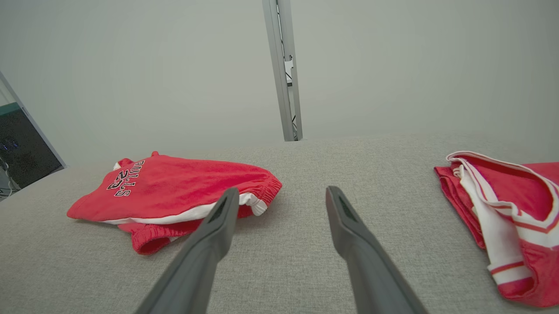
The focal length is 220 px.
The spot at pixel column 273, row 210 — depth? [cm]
Depth: 25.7 cm.
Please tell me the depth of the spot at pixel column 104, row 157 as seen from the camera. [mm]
Close to 862 mm.
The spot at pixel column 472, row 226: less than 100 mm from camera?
no
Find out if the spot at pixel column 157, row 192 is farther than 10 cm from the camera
yes
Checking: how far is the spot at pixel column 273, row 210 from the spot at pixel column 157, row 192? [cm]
Just about 14.2 cm.
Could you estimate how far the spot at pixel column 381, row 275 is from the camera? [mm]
Close to 64 mm.
